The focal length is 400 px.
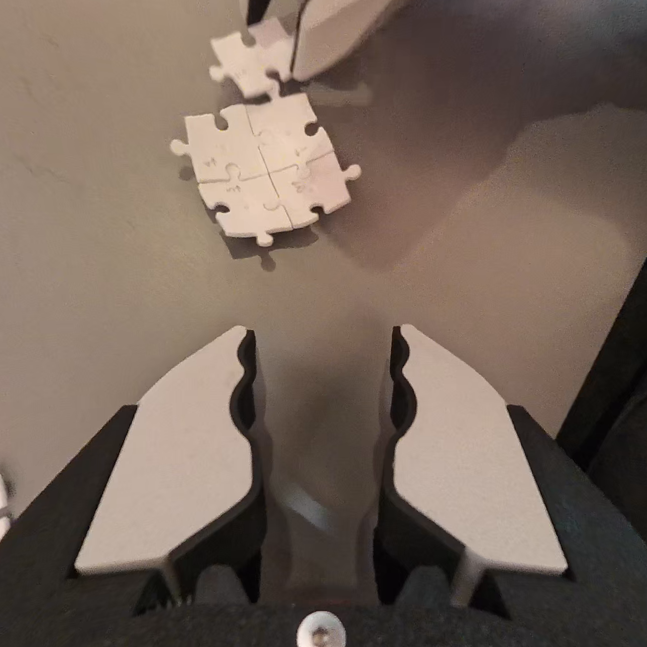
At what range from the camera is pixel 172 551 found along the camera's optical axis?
0.059 meters

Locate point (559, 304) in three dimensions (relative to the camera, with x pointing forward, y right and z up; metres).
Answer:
(0.178, 0.105, 0.007)

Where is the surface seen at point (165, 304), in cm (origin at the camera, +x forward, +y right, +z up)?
(14.9, -5.8, 0.6)

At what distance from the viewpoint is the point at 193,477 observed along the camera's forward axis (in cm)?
7.2

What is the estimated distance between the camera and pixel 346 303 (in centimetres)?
16.1

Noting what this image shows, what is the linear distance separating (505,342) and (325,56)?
130 mm

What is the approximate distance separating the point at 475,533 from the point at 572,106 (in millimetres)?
221

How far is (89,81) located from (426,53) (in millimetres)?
144

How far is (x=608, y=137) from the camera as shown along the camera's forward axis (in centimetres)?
20.5

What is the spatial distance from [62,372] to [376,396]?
112 mm

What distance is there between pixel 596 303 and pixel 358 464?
131mm

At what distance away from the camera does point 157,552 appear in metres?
0.059

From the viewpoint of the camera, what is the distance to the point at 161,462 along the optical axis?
7.5 centimetres

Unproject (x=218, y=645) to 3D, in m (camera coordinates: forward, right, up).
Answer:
(0.045, -0.013, -0.039)

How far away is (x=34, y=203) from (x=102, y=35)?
0.244 ft

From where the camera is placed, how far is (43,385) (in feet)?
0.444

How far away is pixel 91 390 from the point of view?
13.7cm

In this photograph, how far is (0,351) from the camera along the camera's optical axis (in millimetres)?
136
